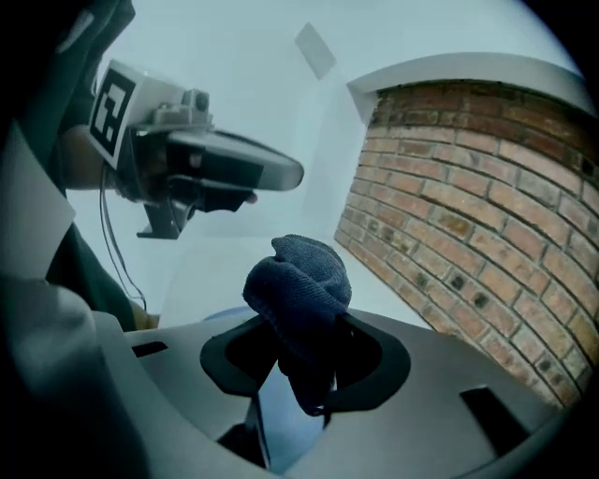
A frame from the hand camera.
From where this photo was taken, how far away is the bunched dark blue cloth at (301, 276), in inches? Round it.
3 in

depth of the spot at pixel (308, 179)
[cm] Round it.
52 cm

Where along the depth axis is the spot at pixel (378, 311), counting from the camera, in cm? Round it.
32 cm

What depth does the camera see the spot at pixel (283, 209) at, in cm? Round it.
53 cm

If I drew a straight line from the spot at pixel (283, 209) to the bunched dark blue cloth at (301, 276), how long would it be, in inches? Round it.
19 in

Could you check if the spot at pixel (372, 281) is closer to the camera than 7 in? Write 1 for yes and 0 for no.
0

